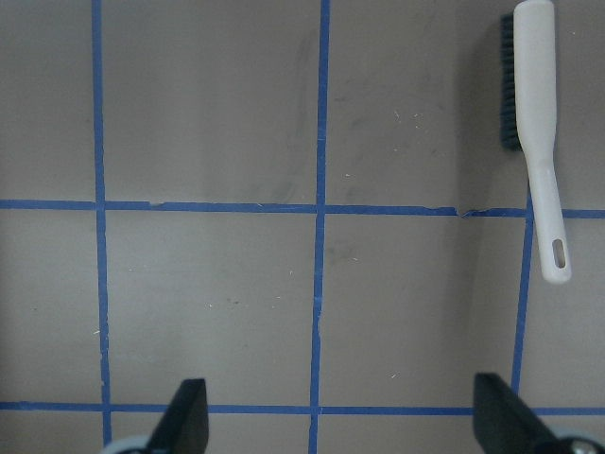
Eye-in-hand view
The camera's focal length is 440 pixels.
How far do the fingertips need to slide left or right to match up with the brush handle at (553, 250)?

right by 8.7 inches

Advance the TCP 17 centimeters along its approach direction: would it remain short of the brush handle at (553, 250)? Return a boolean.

true

